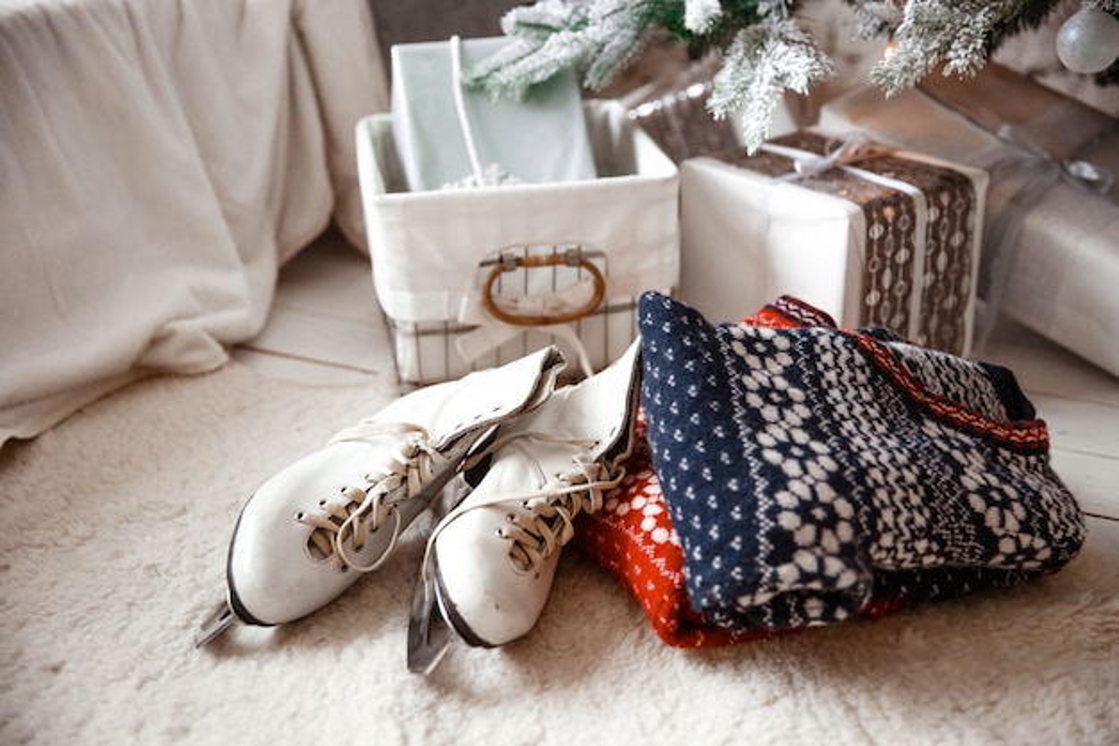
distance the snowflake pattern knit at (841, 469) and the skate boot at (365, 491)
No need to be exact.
Roughly 0.3m.
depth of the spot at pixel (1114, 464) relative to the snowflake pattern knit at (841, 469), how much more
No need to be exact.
Roughly 0.2m.
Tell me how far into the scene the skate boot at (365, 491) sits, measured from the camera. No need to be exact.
Roughly 1.1m.
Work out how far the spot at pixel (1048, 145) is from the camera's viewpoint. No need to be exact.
Roughly 1.5m.
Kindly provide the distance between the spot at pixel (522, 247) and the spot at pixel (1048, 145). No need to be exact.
Roughly 0.5m.
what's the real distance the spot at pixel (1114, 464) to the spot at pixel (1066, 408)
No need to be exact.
Roughly 0.1m.
